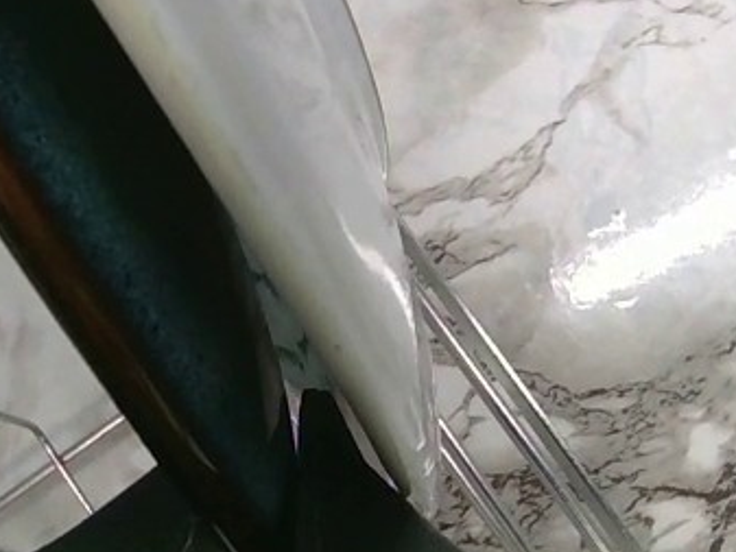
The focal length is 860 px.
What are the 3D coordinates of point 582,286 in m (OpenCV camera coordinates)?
(0.064, 0.003, 0.260)

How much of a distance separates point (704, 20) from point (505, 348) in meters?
0.119

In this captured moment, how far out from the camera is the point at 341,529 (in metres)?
0.085

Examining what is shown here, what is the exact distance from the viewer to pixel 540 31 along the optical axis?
27.1 centimetres

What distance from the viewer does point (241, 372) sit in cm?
9.6

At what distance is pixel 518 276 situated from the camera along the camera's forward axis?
260 millimetres

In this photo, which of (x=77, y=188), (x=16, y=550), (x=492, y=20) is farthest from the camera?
(x=492, y=20)

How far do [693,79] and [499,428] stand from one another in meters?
0.122

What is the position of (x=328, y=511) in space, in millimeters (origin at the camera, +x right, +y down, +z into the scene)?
(-4, 25, 90)

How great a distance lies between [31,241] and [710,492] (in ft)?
0.753

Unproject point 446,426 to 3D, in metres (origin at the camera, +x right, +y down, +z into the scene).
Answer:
(0.023, 0.045, 0.253)

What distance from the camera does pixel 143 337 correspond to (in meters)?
0.081

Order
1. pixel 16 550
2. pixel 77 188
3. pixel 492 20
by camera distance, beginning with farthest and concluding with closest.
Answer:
pixel 492 20 → pixel 16 550 → pixel 77 188

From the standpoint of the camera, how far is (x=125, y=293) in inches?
3.11

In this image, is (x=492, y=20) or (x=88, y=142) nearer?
(x=88, y=142)

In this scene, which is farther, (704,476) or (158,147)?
(704,476)

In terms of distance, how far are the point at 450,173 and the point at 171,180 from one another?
185 mm

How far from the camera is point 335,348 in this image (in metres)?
0.097

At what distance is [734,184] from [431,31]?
0.338 feet

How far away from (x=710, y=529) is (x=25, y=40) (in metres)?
0.240

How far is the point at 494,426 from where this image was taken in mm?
254

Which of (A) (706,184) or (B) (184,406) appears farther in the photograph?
(A) (706,184)

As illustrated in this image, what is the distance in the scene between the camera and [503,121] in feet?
0.876
